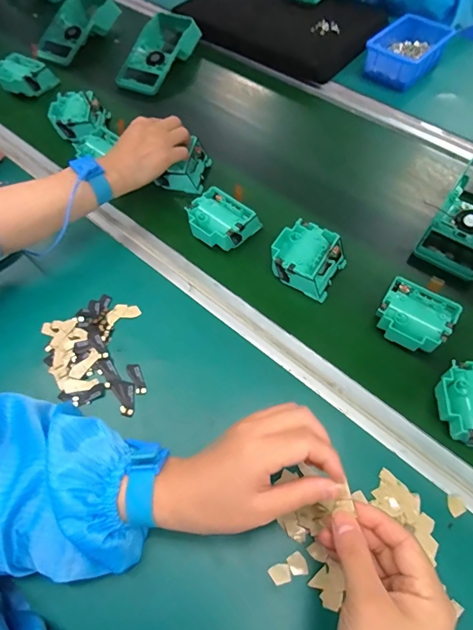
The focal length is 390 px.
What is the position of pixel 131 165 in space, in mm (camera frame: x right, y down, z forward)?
(-127, -181, 479)

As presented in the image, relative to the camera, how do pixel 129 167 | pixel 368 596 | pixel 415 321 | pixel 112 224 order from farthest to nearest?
pixel 112 224, pixel 129 167, pixel 415 321, pixel 368 596

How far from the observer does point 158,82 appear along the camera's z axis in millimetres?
691

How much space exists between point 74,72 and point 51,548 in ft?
2.684

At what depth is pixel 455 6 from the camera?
0.829 meters

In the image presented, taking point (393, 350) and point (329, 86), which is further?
point (329, 86)

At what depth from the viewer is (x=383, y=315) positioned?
0.416 m

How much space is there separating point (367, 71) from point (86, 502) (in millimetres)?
786

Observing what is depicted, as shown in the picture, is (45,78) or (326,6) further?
(326,6)

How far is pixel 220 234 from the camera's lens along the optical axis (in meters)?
0.478

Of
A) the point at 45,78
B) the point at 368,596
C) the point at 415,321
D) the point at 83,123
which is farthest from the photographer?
the point at 45,78

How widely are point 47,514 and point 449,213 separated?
55.1cm

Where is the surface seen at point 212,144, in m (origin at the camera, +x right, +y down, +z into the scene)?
(-0.042, -0.292, 0.677)

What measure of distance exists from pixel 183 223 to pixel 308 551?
43.1cm

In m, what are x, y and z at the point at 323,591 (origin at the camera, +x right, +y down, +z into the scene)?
(0.072, 0.229, 0.326)

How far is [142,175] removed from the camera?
490 mm

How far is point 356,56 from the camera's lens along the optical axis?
28.84 inches

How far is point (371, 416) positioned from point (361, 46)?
2.261 ft

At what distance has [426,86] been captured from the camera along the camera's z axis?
0.752 meters

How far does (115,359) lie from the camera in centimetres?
42.8

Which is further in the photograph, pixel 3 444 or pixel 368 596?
pixel 3 444

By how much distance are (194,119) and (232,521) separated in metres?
0.633

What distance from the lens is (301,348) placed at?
1.441 ft
